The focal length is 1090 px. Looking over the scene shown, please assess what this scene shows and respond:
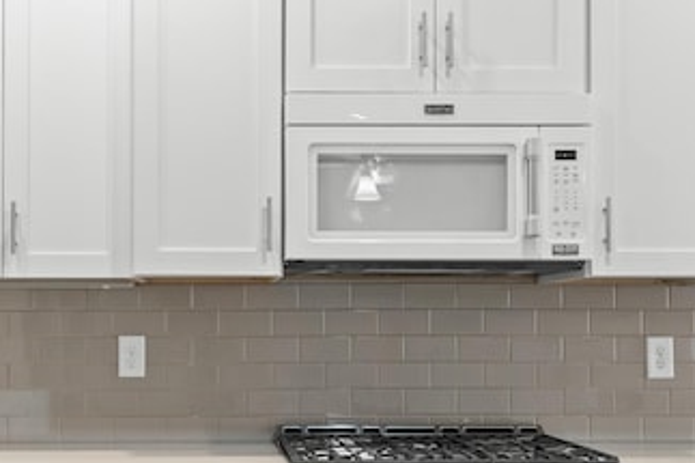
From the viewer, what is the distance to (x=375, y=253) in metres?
2.77

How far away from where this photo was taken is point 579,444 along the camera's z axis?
3.06 m

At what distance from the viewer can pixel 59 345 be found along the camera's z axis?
3.09 meters

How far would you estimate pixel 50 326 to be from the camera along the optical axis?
3088 millimetres

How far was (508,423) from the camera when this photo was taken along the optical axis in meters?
3.21

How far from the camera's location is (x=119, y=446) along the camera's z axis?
3.04 meters

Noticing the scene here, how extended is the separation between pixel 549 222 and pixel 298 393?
0.87 m

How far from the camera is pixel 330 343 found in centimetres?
317

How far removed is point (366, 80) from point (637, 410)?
1291 millimetres

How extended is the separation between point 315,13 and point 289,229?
1.79 feet

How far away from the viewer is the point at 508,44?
286 centimetres

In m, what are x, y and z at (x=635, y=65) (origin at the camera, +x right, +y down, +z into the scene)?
(0.72, -0.41, 2.90)

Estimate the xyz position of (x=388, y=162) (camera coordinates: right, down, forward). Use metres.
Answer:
(0.10, -0.17, 2.82)

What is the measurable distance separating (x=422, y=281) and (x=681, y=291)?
2.48 ft

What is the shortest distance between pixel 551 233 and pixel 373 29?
2.24 feet

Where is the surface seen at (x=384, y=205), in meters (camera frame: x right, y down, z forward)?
(0.09, -0.06, 2.81)

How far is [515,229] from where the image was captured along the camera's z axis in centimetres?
283

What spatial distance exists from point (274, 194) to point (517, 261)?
0.64 m
